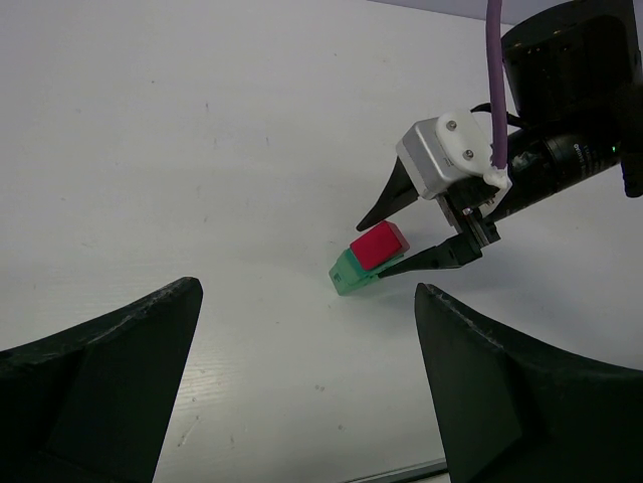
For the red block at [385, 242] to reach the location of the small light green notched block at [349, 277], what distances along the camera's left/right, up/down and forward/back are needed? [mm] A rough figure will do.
30mm left, 35mm down, 40mm forward
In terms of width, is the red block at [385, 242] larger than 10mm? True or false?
true
